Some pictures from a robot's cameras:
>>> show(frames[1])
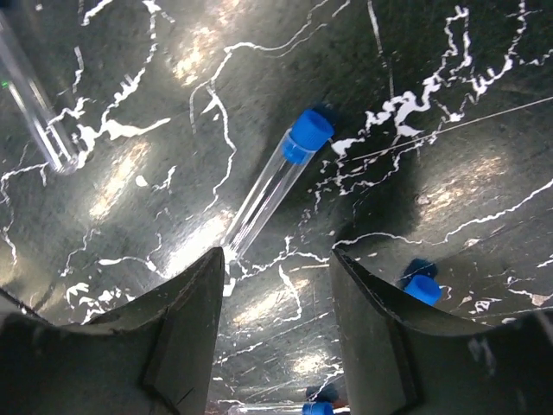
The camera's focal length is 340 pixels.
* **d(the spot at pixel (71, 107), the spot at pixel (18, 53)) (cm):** 2.8
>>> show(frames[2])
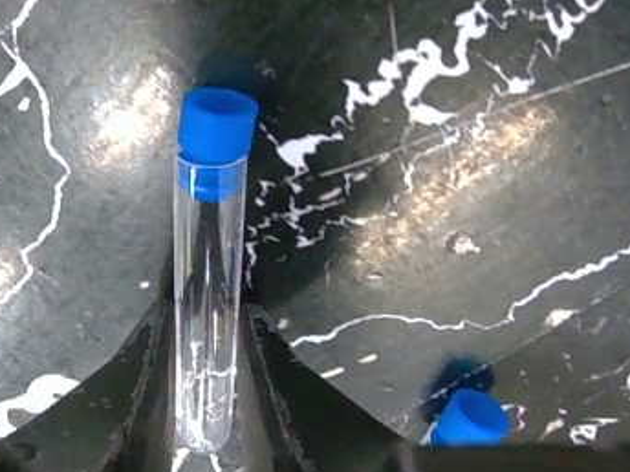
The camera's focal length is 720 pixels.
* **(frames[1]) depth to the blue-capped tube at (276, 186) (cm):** 14.2
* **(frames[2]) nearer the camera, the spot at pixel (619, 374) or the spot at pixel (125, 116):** spot at pixel (125, 116)
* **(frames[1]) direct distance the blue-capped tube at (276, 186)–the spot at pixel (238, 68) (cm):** 4.8
